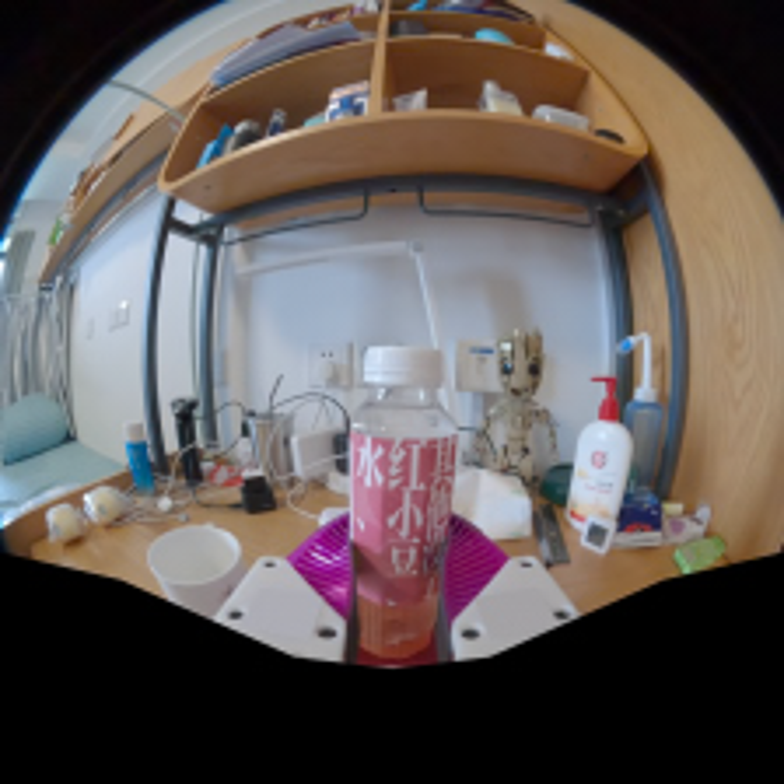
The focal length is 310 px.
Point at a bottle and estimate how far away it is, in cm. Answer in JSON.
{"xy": [404, 446], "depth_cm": 10.4}
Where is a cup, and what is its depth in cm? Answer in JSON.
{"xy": [197, 568], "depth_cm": 17.0}
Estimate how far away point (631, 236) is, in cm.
37.2
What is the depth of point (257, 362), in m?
0.576
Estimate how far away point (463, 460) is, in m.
0.493
